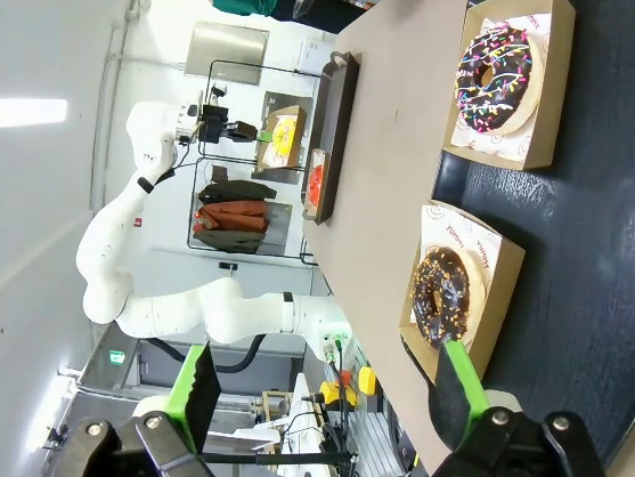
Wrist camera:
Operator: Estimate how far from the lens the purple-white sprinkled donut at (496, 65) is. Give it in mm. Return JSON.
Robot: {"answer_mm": 287}
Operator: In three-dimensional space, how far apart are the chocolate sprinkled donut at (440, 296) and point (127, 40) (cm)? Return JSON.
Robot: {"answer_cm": 409}
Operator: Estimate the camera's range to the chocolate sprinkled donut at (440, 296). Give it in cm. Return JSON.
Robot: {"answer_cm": 35}
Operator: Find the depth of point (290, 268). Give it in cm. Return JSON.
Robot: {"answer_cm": 457}
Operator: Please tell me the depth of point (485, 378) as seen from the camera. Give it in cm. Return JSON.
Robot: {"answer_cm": 32}
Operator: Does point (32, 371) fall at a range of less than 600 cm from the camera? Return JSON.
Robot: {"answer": true}
